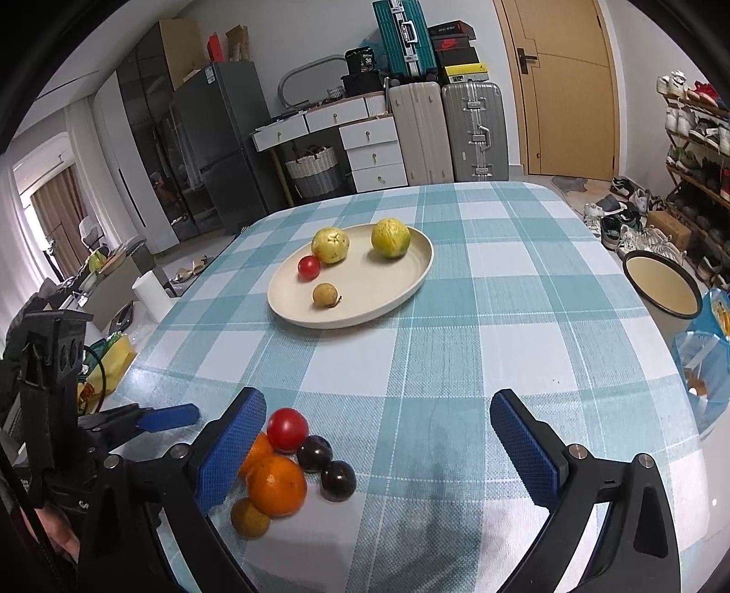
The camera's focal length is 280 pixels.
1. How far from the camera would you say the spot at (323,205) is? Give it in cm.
60.1 cm.
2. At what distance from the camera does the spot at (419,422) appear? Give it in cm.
19.3 cm.
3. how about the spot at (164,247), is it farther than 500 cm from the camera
No.
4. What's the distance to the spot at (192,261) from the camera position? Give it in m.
1.999 m.
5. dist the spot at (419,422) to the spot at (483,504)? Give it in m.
0.078 m.
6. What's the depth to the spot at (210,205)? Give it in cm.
218.1 cm.
